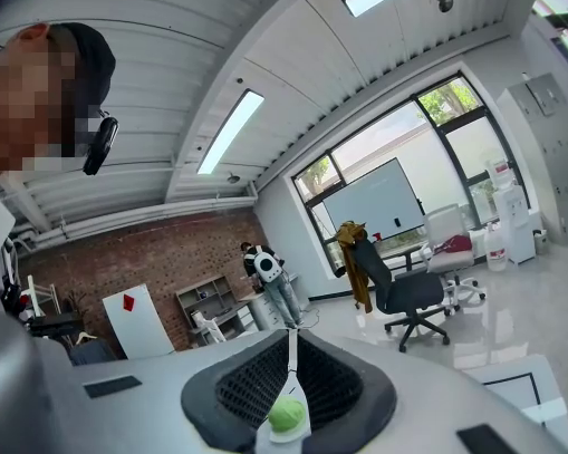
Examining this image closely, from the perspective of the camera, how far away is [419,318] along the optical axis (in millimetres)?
1065

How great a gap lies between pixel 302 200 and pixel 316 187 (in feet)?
1.20

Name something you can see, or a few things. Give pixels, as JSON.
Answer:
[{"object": "distant vegetable", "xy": [288, 415]}]

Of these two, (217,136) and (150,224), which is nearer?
(217,136)

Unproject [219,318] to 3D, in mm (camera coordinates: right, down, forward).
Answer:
(-944, 1291, 2123)

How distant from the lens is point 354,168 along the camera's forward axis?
8.755ft

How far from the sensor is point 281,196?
335.4cm

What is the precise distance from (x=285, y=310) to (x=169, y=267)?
190.0cm

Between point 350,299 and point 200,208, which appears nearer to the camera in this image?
point 350,299

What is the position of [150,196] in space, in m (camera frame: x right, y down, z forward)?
(-2.111, -0.524, 2.296)

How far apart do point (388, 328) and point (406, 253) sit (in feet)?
2.52

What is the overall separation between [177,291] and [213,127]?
222.7 centimetres

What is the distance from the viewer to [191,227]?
108.91 inches

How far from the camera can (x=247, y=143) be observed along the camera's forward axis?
92.65 inches

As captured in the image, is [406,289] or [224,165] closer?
[406,289]

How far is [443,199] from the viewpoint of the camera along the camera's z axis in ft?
6.08

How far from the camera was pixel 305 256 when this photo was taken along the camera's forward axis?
10.438 feet

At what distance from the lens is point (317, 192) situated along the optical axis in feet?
10.31
